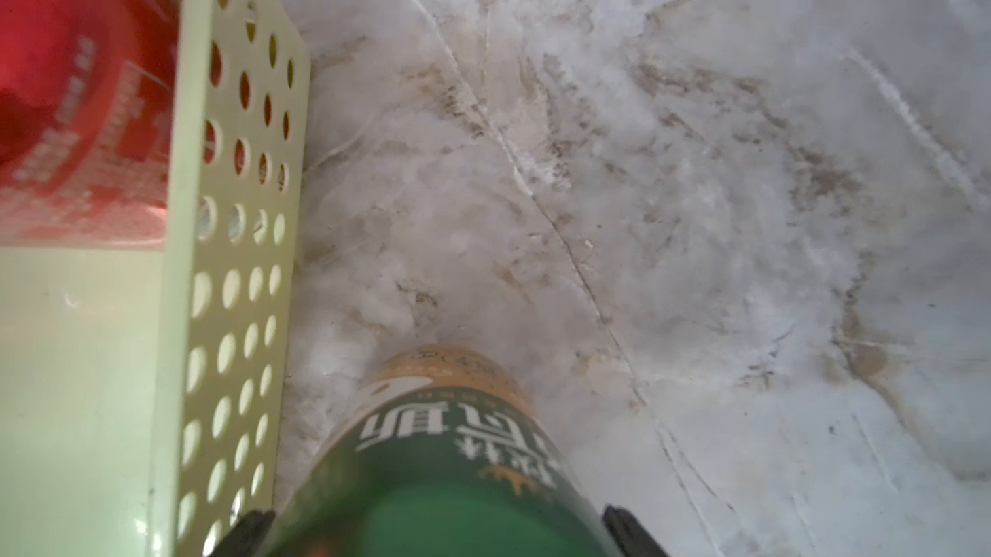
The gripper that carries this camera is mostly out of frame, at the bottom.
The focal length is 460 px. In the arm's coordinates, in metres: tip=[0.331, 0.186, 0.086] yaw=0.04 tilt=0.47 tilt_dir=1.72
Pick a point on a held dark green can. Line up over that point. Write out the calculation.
Held dark green can: at (433, 545)
Where the gripper would land: (452, 425)
Gap right in the picture ≈ 0.001 m
Gap up in the picture ≈ 0.019 m, after correcting for the viewing angle (in raw pixels, the point is below the landing spot)
Picture right, in the arm's axes = (cos(yaw), sin(yaw)) = (cos(0.04), sin(0.04)) = (0.999, 0.040)
Picture up, in the arm's axes = (-sin(yaw), cos(yaw)) = (-0.040, 0.999)
Move = gap right × picture right + gap up × picture up = 0.001 × (0.999, 0.040) + 0.019 × (-0.040, 0.999) = (0.000, 0.019) m
Target = tip + move = (0.331, 0.186) + (0.000, 0.019) = (0.331, 0.205) m
Length of the move = √(0.000² + 0.019²) = 0.019 m
Already lined up (within 0.02 m)? 0.019 < 0.02, so yes
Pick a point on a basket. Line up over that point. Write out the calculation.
Basket: at (234, 307)
Where the gripper would land: (452, 425)
Gap right in the picture ≈ -0.049 m
Gap up in the picture ≈ 0.043 m
Picture right, in the arm's axes = (cos(yaw), sin(yaw)) = (cos(0.04), sin(0.04)) = (0.999, 0.040)
Picture up, in the arm's axes = (-sin(yaw), cos(yaw)) = (-0.040, 0.999)
Move = gap right × picture right + gap up × picture up = -0.049 × (0.999, 0.040) + 0.043 × (-0.040, 0.999) = (-0.051, 0.041) m
Target = tip + move = (0.331, 0.186) + (-0.051, 0.041) = (0.280, 0.227) m
Length of the move = √((-0.051)² + 0.041²) = 0.065 m
Already lined up (within 0.02 m)? 0.065 ≥ 0.02, so no
